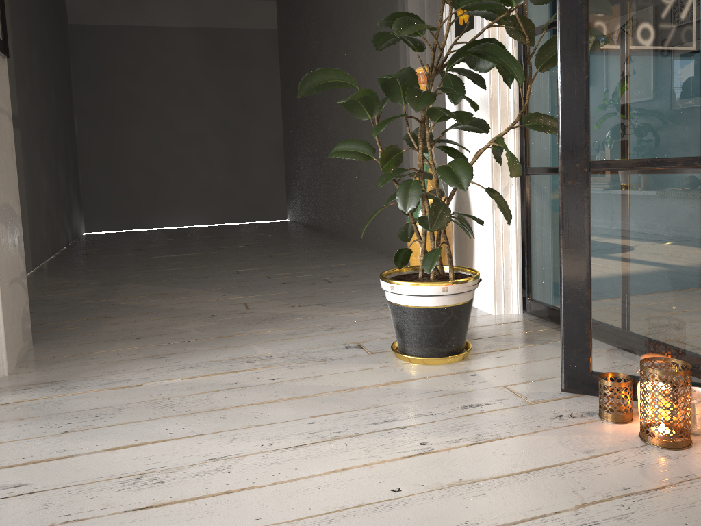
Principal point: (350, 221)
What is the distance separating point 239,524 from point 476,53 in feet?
5.29

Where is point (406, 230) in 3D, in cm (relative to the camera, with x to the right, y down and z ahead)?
(22, 3, 236)

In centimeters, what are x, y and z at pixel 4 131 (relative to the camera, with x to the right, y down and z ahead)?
(-133, -35, 233)

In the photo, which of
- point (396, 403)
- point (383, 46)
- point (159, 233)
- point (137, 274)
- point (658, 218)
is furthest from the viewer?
point (159, 233)

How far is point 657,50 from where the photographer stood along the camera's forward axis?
157 cm

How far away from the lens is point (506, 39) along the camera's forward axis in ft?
8.62

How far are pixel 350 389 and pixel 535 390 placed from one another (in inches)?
22.0

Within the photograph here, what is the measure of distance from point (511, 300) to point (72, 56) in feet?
22.5

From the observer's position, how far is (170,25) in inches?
311

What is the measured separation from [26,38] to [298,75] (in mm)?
3048

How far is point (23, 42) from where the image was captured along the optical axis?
491cm

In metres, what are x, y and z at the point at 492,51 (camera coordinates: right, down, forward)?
(0.46, -0.55, 1.96)

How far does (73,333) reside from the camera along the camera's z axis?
107 inches

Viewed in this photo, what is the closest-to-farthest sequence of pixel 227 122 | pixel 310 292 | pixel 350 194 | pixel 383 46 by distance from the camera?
1. pixel 383 46
2. pixel 310 292
3. pixel 350 194
4. pixel 227 122

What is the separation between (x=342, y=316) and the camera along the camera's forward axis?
2820 mm

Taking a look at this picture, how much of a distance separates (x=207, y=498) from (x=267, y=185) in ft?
23.9

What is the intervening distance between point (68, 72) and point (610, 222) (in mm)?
7225

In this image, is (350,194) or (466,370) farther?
(350,194)

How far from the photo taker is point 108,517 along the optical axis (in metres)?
1.23

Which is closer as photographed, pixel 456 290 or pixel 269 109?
pixel 456 290

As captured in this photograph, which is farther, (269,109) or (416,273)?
(269,109)

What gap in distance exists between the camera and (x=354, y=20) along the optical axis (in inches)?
201

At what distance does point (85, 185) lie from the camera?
25.4 feet
